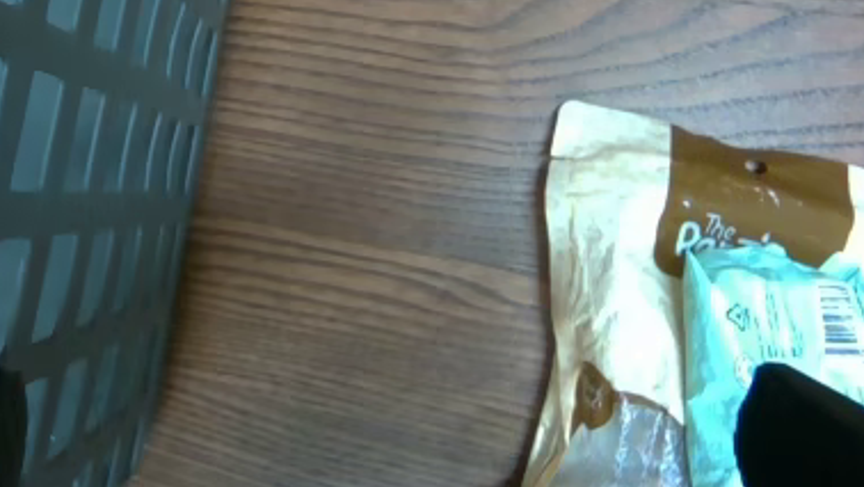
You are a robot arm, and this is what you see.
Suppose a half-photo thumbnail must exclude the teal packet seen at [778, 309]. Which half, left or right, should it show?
left
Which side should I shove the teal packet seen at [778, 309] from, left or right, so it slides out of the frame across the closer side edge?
left
